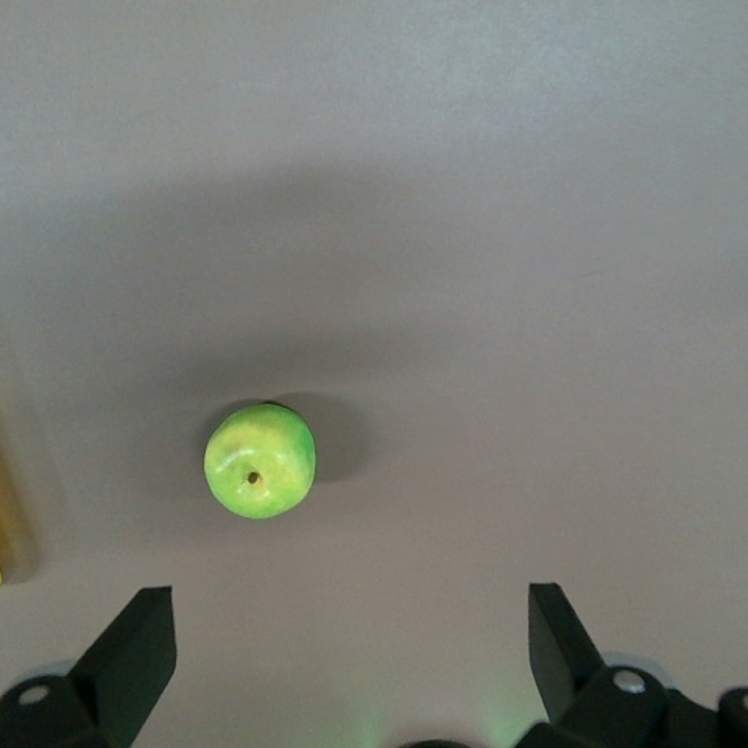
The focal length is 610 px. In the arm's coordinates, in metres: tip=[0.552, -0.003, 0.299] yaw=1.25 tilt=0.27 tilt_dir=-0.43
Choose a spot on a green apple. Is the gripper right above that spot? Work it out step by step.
Green apple: pixel (261, 451)
Going straight down, the gripper lands at: (383, 302)
Offset right in the picture ≈ -0.084 m
Offset up in the picture ≈ -0.086 m
Picture right, in the arm's axes = (cos(yaw), sin(yaw)) = (cos(1.25), sin(1.25)) = (0.315, 0.949)
Picture up, in the arm's axes = (-sin(yaw), cos(yaw)) = (-0.949, 0.315)
Move = offset right * picture right + offset up * picture up = -0.084 * (0.315, 0.949) + (-0.086) * (-0.949, 0.315) = (0.055, -0.107) m
New position = tip + move = (0.552, -0.003) + (0.055, -0.107) = (0.607, -0.110) m
Length of the move = sqrt(0.055^2 + (-0.107)^2) = 0.120 m
Lined up (within 0.02 m)? 0.120 >= 0.02, so no
